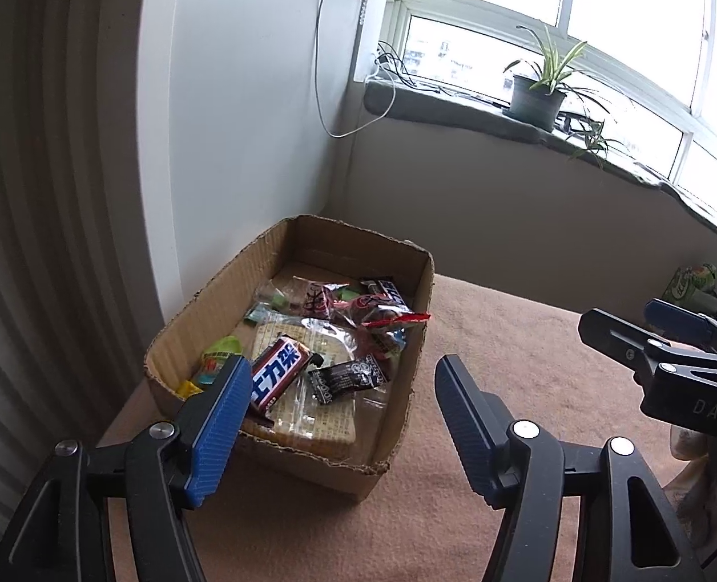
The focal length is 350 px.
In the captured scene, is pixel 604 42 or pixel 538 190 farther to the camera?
pixel 604 42

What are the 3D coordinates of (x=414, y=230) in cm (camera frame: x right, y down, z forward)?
(14.5, -15.5, 88.3)

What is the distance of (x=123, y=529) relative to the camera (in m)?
0.148

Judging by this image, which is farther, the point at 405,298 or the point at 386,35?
the point at 386,35

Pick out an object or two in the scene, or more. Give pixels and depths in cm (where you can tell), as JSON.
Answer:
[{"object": "red packet", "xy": [385, 321], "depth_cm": 27.8}, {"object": "shallow cardboard box", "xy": [405, 289]}, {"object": "cracker pack", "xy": [305, 404], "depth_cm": 22.5}]

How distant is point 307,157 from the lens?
23.05 inches

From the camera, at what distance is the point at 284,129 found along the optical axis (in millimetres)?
440

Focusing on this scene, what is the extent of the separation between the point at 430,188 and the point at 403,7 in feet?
3.204

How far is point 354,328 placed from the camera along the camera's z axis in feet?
0.995

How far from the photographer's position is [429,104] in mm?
701

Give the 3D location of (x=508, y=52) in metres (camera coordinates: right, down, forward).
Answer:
(0.670, -1.022, 1.164)

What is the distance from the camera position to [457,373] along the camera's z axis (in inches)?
3.97

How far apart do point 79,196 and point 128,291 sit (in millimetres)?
93

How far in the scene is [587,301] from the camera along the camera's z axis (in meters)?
0.902

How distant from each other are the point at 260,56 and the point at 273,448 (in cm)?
35.9

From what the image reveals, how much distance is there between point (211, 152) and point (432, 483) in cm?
33.4

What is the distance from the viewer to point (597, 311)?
0.148 meters

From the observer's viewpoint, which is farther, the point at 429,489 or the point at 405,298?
the point at 405,298
